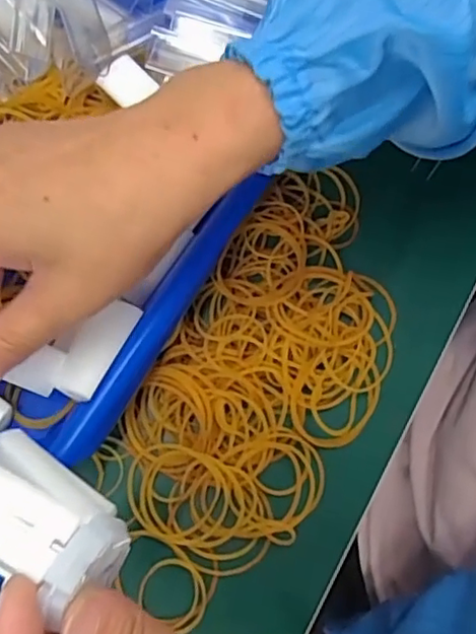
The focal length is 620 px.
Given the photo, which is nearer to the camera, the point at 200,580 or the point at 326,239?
the point at 200,580

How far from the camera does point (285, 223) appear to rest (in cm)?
32.3

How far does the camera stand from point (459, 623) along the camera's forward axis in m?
0.27

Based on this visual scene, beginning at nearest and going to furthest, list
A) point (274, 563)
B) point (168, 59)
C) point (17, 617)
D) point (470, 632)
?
point (17, 617) → point (470, 632) → point (168, 59) → point (274, 563)

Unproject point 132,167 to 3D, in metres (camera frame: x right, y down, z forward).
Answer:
(-0.033, -0.047, 0.193)

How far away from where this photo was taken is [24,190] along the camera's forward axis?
19.4 cm

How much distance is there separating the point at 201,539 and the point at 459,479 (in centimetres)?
14.5

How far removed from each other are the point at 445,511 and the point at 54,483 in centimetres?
23.1

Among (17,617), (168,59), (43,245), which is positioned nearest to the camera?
(17,617)

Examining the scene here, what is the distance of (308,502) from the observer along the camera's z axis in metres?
0.31

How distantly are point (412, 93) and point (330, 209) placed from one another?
113mm

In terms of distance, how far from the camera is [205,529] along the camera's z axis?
30.3 centimetres

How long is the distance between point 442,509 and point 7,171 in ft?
0.94

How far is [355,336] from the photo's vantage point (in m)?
0.31

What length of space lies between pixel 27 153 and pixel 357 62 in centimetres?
11.1

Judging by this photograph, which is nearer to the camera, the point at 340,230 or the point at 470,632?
the point at 470,632

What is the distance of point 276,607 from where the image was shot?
0.32 metres

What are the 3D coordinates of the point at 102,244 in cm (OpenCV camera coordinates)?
(-4.5, -2.4, 20.2)

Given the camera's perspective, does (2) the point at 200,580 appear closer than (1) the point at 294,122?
No

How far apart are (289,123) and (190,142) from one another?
3.3cm

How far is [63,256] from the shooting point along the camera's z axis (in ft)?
0.67

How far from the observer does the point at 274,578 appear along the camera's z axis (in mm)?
324

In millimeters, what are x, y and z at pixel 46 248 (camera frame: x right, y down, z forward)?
(-62, -23, 200)
